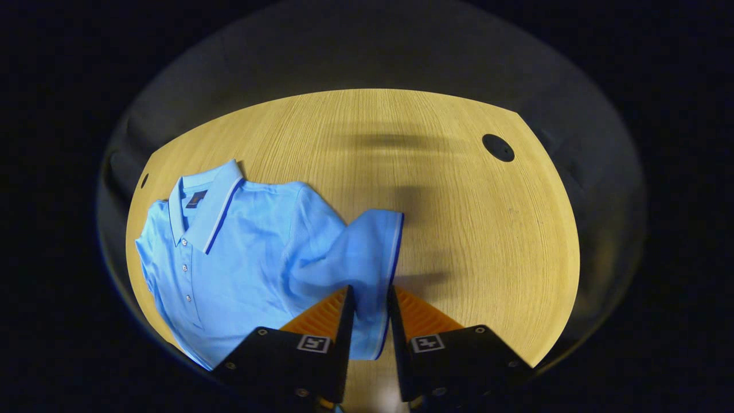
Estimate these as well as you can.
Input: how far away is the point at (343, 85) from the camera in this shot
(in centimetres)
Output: About 22.3 centimetres from the camera.
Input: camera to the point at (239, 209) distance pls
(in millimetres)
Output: Estimated at 159 millimetres.
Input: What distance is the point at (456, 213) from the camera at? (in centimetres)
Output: 15.1 centimetres.
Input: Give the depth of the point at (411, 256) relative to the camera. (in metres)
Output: About 0.140 metres from the camera.
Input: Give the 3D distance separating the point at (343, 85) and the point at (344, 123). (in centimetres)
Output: It's about 11.1 centimetres.
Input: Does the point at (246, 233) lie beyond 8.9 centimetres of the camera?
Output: Yep
